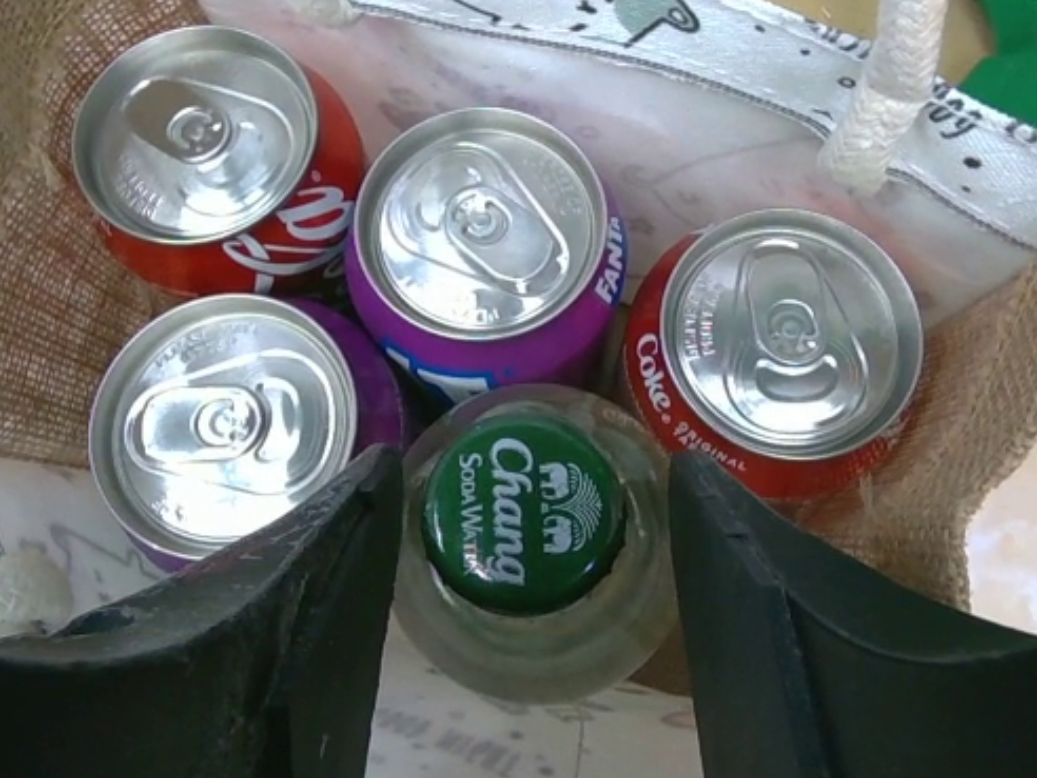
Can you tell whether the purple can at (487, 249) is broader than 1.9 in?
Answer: yes
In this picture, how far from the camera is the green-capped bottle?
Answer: 5.6 in
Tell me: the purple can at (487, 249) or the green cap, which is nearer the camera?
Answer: the green cap
